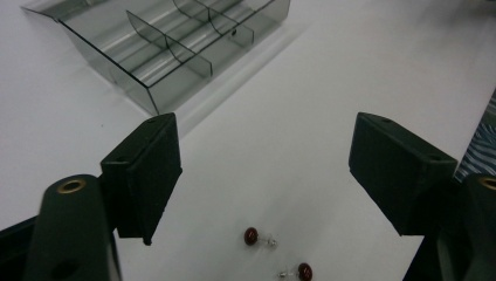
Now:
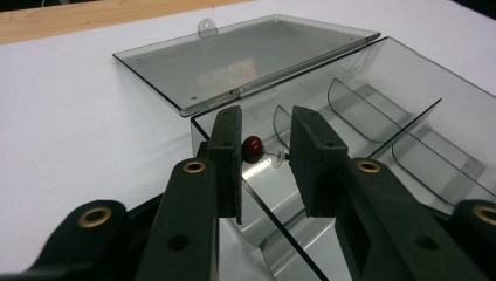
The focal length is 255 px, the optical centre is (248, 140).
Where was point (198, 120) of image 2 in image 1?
[64, 21]
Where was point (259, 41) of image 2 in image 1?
out of view
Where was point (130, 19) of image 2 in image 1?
out of view
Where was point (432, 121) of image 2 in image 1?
[250, 3]
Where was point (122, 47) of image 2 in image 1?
[29, 2]
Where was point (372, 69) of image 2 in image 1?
out of view
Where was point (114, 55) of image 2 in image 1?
[22, 8]
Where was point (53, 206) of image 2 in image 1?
[5, 93]
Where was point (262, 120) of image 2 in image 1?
[123, 23]
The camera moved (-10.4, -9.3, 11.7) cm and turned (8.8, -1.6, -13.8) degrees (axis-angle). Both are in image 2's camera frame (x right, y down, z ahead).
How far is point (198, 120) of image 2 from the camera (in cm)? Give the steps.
Same point in image 1: (64, 21)
Lens distortion: small
Corrected for the turn = (64, 21) rotated by (-8.8, 1.6, 13.8) degrees = (112, 32)
Parallax in y = 32 - 120 = -88 px
Pixels from centre = 32 - 140 = -108 px
Depth = (focal length * move down - pixels from centre * move ahead) / parallax = (255 * (-9.3) - (-108) * 11.7) / (-88) = (-2371.5 - (-1263.6)) / (-88) = -1107.9 / (-88) = 12.6 cm
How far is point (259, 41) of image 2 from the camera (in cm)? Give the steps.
Same point in image 1: out of view, so can't triangulate
Depth by eye ~ 26.0 cm
